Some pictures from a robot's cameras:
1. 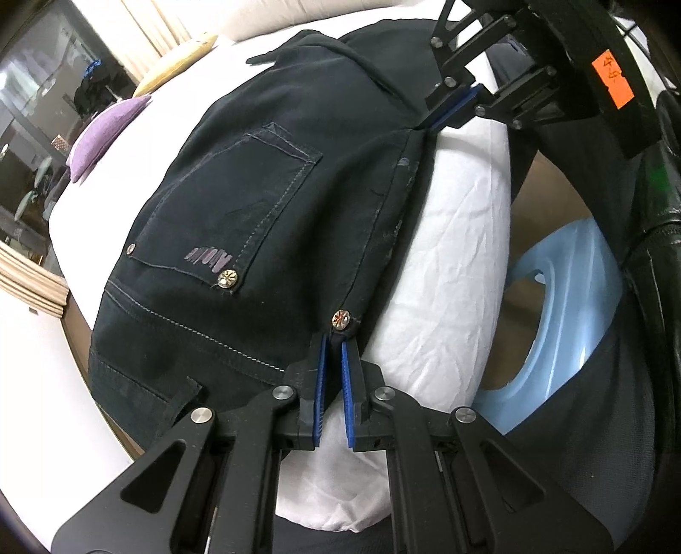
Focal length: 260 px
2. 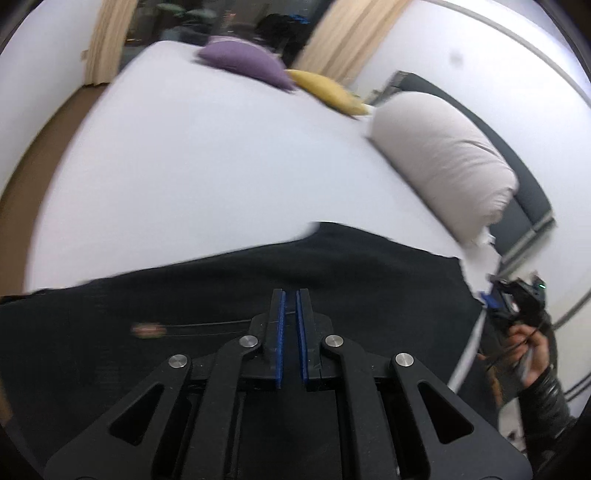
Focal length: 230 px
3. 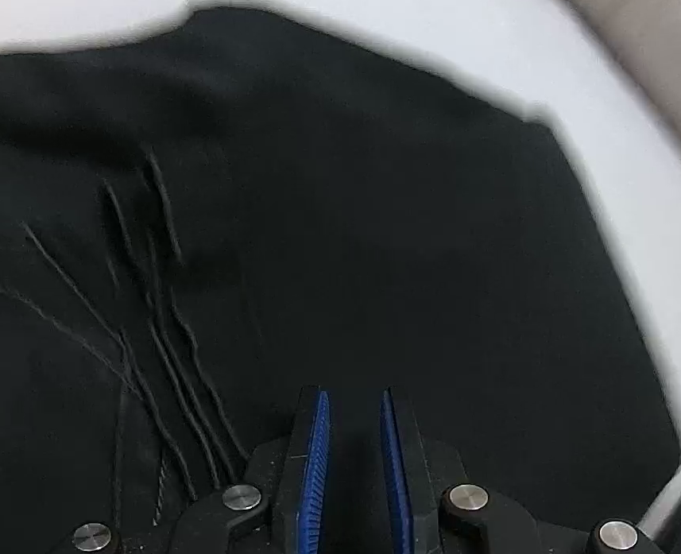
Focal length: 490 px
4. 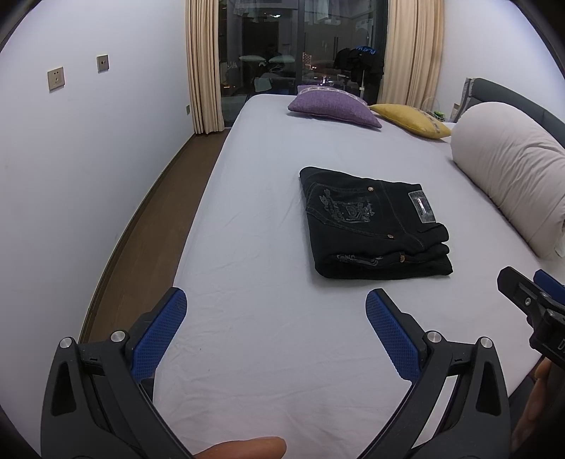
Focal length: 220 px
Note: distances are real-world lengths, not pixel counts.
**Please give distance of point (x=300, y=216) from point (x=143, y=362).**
39.0 cm

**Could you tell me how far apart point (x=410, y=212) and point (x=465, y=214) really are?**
27.5 cm

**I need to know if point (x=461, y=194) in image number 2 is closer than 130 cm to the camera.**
Yes

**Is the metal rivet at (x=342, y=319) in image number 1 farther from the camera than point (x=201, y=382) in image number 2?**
Yes

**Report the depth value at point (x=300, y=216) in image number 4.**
43.3 cm

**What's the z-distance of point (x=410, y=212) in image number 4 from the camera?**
41.8 cm

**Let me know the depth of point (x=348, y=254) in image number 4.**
31.3 cm

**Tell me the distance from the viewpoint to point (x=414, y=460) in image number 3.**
9.8 cm

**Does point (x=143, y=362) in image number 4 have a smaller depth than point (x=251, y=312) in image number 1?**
Yes

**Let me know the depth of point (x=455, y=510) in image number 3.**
7.9 cm

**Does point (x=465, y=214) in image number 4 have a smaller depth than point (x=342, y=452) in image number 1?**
No

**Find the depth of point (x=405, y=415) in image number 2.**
4.4 cm

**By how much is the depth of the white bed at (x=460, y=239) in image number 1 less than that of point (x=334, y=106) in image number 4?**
69.8 cm

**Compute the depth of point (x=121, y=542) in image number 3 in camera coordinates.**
7.2 cm

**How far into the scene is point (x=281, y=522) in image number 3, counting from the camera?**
7.8 cm

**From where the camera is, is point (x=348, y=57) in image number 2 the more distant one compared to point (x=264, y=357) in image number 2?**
Yes

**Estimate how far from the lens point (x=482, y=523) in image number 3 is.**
7.5 cm

